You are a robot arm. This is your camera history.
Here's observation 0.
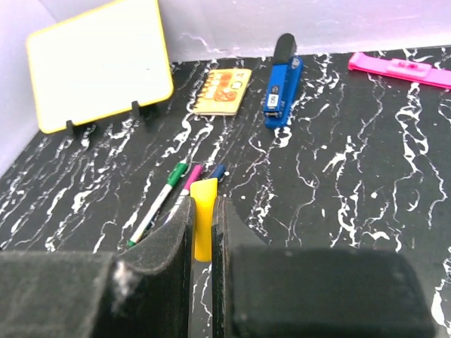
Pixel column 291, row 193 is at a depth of 14.5 inches.
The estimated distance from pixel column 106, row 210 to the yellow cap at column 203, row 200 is 14.3 inches.
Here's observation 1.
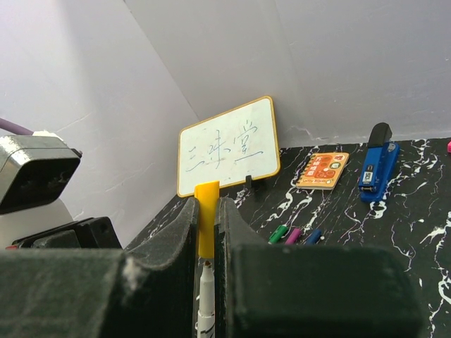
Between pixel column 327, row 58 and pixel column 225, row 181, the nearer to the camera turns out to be pixel column 327, row 58.
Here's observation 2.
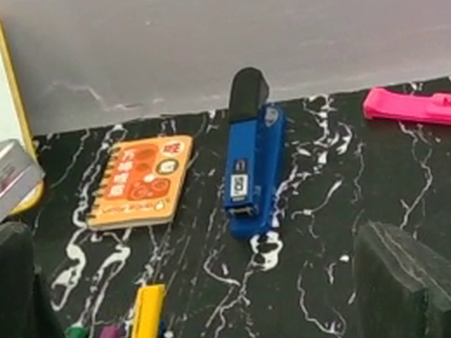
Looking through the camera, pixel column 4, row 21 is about 26.9 inches away.
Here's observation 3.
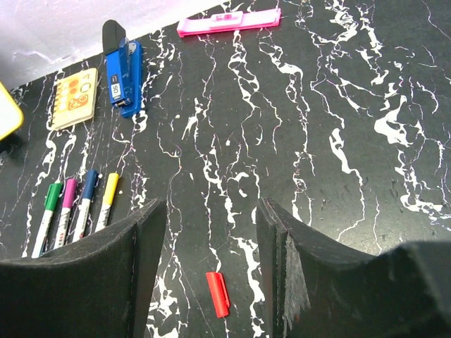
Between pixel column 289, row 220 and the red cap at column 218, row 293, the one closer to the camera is pixel column 289, row 220.
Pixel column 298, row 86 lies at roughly 13.0 inches from the camera.
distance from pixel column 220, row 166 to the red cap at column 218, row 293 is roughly 5.5 inches
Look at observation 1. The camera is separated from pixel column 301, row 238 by 18.0 inches.
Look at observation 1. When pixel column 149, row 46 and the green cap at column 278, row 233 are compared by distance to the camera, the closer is the green cap at column 278, row 233.
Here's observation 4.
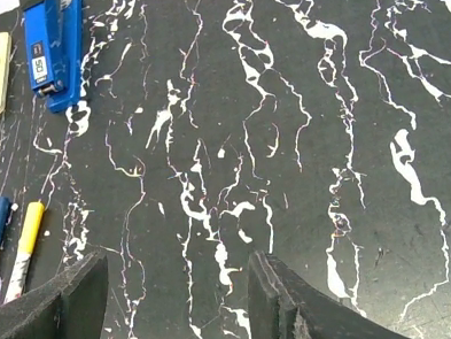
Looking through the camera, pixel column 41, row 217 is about 14.2 inches away.
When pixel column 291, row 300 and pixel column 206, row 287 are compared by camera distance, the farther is pixel column 206, row 287.
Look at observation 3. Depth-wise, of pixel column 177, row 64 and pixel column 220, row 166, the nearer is pixel column 220, row 166.
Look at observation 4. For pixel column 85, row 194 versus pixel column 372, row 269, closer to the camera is pixel column 372, row 269.
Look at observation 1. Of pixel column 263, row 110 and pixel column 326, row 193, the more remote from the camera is pixel column 263, row 110.
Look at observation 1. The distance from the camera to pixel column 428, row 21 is 16.2 inches.
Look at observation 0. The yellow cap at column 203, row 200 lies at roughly 5.5 inches from the camera.
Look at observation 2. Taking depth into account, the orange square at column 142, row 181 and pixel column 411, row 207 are 9.3 inches apart.
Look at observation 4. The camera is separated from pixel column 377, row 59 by 12.9 inches.
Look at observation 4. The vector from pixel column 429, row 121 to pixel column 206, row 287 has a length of 7.0 inches.
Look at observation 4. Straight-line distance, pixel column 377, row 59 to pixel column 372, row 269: 5.9 inches.
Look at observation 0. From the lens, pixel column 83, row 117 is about 22.4 inches away.
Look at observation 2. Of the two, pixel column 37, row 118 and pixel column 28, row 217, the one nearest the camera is pixel column 28, row 217.
